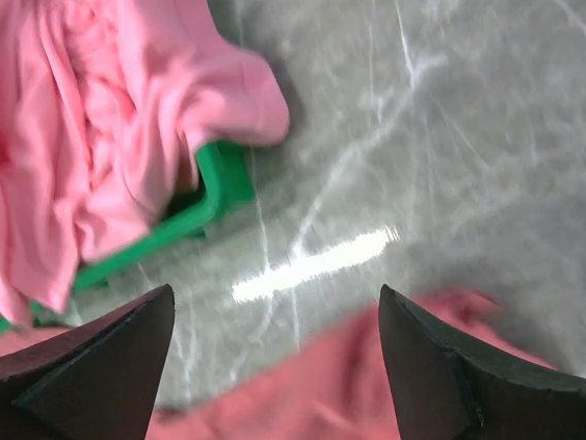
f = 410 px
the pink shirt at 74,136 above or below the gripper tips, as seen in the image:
above
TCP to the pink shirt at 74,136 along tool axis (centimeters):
15
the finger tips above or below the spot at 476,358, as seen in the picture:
above
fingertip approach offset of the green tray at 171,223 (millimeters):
98
